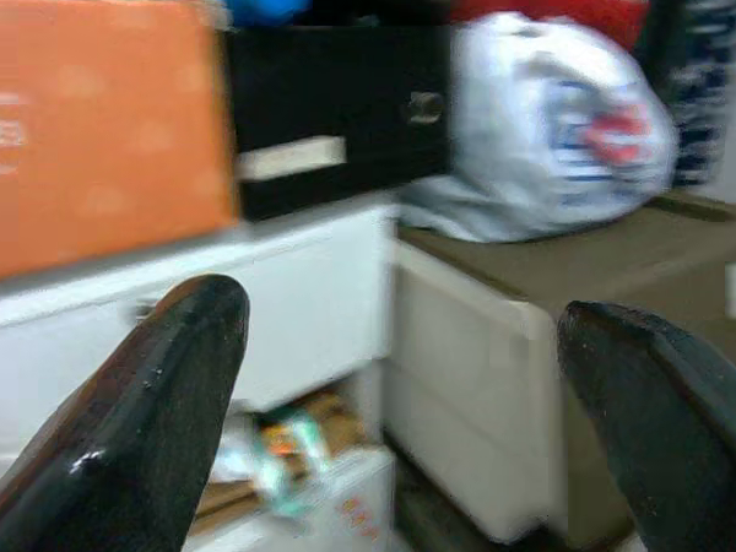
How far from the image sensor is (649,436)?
0.072 meters

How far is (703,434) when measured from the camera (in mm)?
62

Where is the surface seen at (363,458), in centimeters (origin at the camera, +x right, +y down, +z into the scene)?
(-0.5, 20.6, 56.3)

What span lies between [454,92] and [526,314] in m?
0.201

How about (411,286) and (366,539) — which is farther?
(366,539)

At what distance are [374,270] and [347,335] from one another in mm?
70

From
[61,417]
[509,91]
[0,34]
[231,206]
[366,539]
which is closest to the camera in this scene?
[61,417]

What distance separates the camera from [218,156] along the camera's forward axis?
34.8 centimetres

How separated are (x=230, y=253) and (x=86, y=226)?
102 mm

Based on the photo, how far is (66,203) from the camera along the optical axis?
1.022 ft

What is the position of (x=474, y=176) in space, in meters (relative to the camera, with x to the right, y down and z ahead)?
(0.103, -0.097, 0.485)

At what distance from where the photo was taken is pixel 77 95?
29.3 cm

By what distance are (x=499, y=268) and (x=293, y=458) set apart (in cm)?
27.6

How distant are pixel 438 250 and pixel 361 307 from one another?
0.092 metres

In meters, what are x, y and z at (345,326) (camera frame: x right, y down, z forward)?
(-0.022, 0.050, 0.485)

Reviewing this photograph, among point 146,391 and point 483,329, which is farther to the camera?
point 483,329

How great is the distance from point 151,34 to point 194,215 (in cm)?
11.5

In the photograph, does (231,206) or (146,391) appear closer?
(146,391)

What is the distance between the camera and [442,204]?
51.3cm

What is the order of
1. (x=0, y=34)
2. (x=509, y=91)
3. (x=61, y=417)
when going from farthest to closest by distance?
(x=509, y=91), (x=0, y=34), (x=61, y=417)

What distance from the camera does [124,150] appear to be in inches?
12.48

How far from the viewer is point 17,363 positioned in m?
0.337

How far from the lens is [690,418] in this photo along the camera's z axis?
64 millimetres
